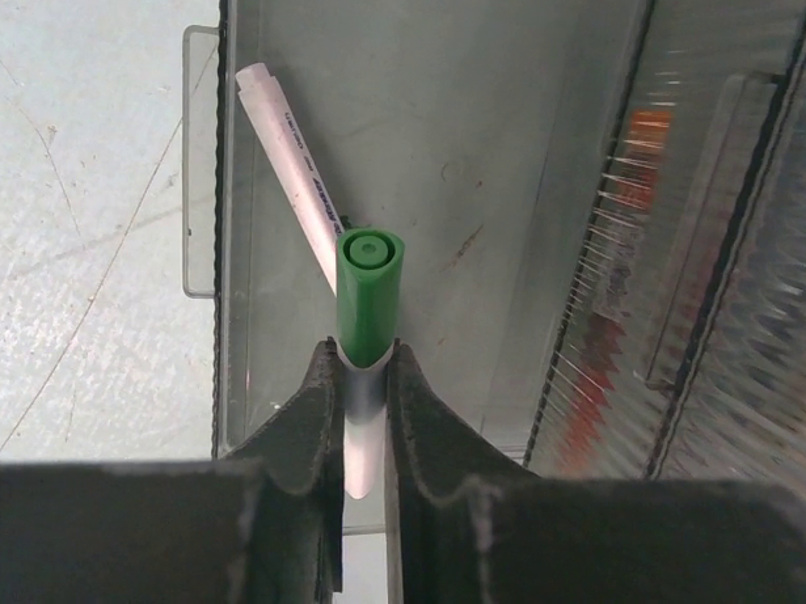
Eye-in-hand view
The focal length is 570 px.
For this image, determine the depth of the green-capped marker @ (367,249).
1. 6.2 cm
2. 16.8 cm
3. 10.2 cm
3
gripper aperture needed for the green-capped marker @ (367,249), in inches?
0.4 in
